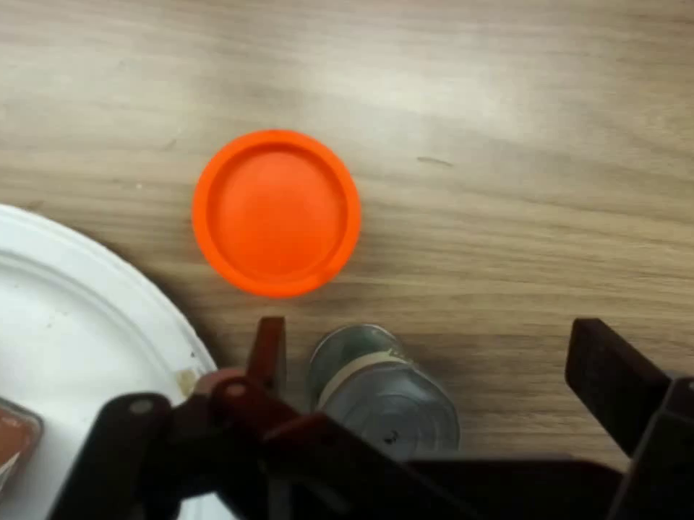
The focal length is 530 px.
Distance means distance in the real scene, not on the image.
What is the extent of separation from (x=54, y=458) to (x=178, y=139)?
0.449 ft

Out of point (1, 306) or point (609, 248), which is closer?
point (1, 306)

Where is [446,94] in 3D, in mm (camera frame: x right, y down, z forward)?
(40, -67, 217)

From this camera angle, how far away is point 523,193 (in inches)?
8.82

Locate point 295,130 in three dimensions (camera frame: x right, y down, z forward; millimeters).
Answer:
(-21, -52, 211)

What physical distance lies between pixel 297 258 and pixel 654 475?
0.351 ft

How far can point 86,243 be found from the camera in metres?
0.184

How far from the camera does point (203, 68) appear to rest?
0.672 ft

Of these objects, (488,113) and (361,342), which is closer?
(361,342)

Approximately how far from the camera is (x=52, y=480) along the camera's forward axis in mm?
209

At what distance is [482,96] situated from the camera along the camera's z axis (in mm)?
219

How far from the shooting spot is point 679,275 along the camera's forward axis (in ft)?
0.772

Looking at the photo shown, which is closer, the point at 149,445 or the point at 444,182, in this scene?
the point at 149,445

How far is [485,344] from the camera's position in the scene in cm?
22.8

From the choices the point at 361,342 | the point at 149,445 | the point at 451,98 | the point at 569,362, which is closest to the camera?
the point at 149,445

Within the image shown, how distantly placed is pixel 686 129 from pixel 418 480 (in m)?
0.220

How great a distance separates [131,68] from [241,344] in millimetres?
116

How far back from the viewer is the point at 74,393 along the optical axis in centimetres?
20.6

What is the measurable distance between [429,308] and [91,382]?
13.9cm

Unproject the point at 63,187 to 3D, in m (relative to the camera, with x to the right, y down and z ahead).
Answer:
(-0.110, -0.028, 0.202)

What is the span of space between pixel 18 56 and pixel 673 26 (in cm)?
26.2

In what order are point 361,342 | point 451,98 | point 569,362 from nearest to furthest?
point 569,362, point 361,342, point 451,98

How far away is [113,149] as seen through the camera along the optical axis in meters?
0.203
